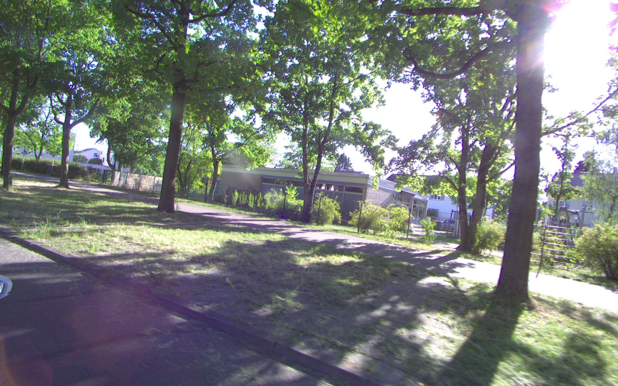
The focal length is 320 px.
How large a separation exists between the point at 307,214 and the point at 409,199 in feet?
57.7

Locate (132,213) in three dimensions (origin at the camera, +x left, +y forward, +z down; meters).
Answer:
(6.77, 12.12, 0.42)

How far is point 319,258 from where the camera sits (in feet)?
26.3

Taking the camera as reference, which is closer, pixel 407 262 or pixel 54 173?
pixel 407 262

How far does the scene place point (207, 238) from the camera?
8.58m

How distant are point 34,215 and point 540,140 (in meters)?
12.5

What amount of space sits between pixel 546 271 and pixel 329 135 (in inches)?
527

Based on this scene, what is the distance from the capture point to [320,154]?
1906 centimetres

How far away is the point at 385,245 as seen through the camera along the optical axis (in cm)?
1255

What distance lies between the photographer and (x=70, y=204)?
1312cm

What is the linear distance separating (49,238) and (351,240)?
31.5ft

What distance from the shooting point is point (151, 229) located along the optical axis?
29.5ft

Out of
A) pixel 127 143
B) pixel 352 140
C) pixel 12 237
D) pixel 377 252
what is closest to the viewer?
pixel 12 237

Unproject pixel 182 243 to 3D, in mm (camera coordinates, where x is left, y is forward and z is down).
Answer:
(3031, 7496, 954)

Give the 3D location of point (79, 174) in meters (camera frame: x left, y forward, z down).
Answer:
(26.44, 36.29, -2.98)

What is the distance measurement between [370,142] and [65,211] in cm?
1579

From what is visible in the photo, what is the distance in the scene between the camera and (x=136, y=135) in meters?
30.4

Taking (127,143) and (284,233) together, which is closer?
(284,233)

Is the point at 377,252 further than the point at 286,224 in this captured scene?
No

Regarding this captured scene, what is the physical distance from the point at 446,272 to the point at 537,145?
13.0 ft

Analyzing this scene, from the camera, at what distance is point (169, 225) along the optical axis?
433 inches

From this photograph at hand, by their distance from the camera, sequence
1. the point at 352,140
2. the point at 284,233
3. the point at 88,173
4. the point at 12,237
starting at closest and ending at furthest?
the point at 12,237, the point at 284,233, the point at 352,140, the point at 88,173

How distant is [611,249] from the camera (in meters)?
11.2
